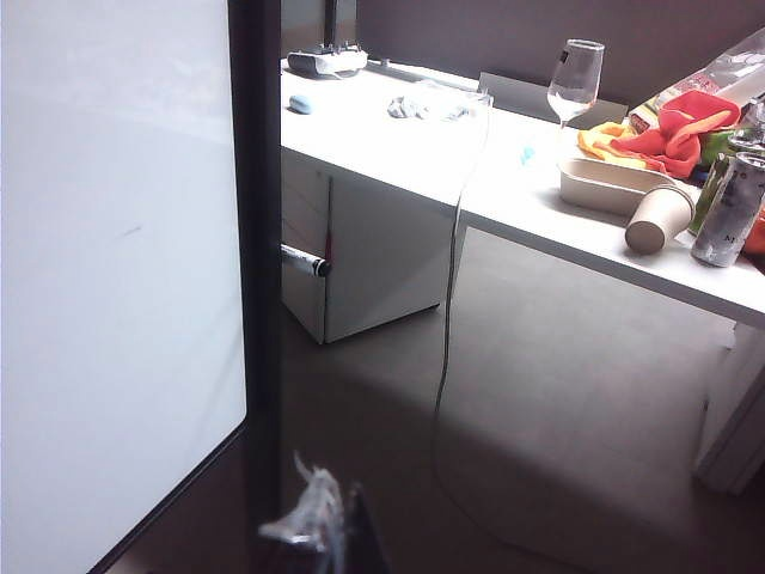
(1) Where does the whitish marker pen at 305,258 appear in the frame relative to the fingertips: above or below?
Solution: above
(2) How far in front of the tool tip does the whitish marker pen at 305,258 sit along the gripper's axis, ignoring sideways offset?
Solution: 37.8 cm
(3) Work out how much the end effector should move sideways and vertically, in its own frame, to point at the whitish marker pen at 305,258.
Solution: left by 7.4 cm, down by 13.6 cm
